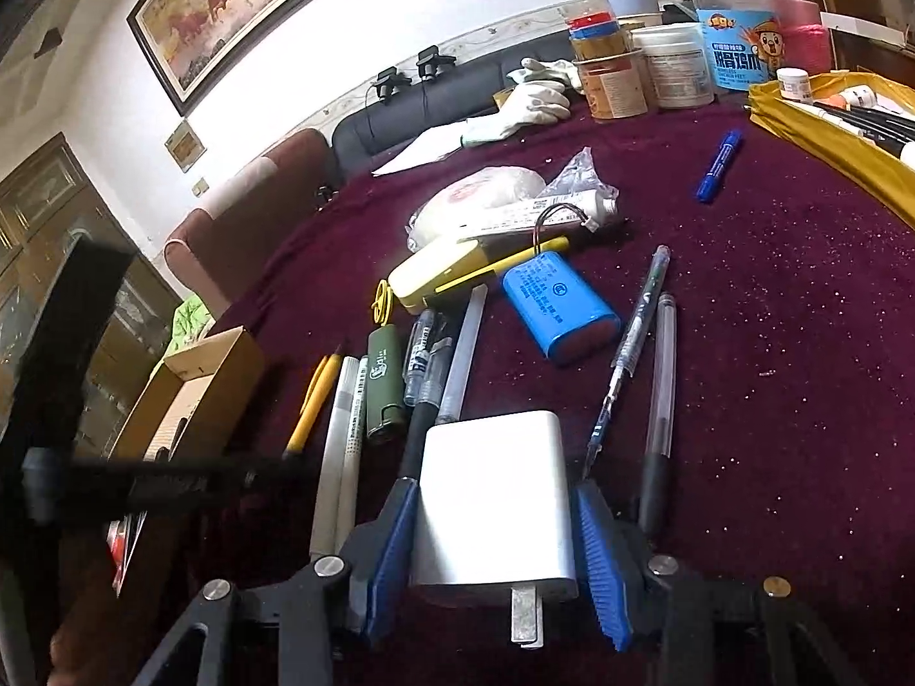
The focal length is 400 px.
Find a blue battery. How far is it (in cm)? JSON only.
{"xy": [567, 319], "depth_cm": 16.5}
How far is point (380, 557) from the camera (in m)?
0.08
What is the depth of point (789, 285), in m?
0.15
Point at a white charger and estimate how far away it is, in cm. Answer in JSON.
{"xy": [492, 522], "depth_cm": 10.2}
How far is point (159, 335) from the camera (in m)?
2.29
